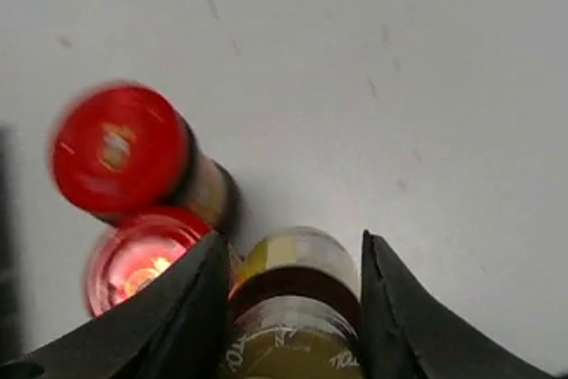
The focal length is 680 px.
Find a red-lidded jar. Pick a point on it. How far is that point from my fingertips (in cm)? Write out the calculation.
Where the fingertips would meet: pixel (295, 250), depth ≈ 14.9 cm
Red-lidded jar: pixel (126, 155), depth ≈ 31.1 cm
Ahead = object depth - fingertip depth = 31.1 - 14.9 = 16.2 cm
Right of the fingertips ≈ -8.5 cm
Down from the fingertips ≈ -2.6 cm
Straight-line distance = √(ahead² + right² + down²) = √(16.2² + (-8.5)² + (-2.6)²) = 18.5 cm
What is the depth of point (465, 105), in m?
0.441
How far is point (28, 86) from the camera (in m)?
0.482
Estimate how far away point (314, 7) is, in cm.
47.5
